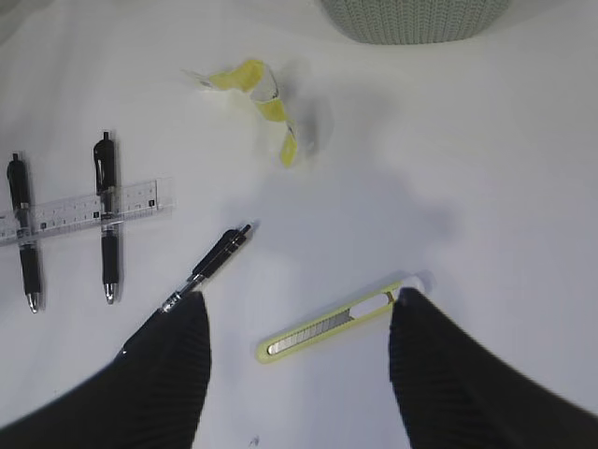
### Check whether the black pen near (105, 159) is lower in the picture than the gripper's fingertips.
No.

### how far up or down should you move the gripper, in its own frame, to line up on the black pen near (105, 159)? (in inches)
The up/down move of the end effector in its own frame that lines it up with the black pen near (105, 159) is 2.1 in down.

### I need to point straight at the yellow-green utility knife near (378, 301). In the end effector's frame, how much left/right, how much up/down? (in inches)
It's 2.3 in right and 4.5 in down in the gripper's frame.

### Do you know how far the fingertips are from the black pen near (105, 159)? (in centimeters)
About 32.4 cm from the black pen near (105, 159).

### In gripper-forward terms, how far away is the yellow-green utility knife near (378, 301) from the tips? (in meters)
0.154 m or so.

